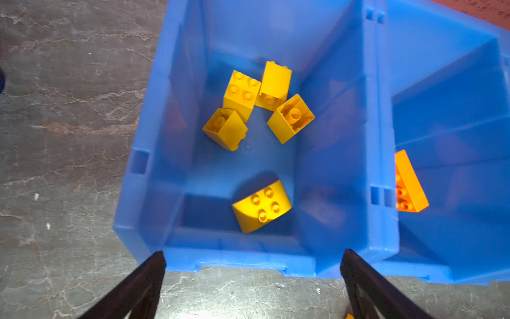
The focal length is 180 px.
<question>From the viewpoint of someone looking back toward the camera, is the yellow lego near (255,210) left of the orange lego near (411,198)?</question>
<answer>no</answer>
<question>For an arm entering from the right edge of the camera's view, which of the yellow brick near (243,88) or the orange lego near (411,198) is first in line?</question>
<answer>the orange lego</answer>
